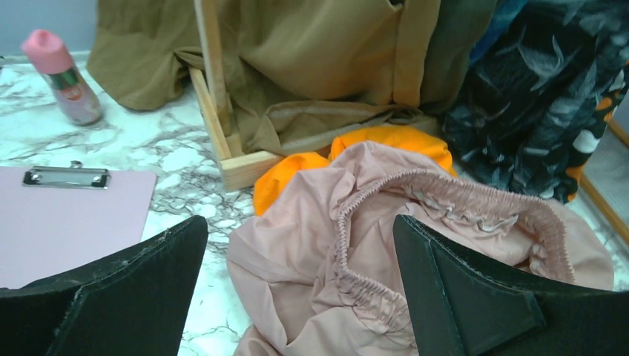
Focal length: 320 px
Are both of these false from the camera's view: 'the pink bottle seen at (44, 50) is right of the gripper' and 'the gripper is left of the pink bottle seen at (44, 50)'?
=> yes
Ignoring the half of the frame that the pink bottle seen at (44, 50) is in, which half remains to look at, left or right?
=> right
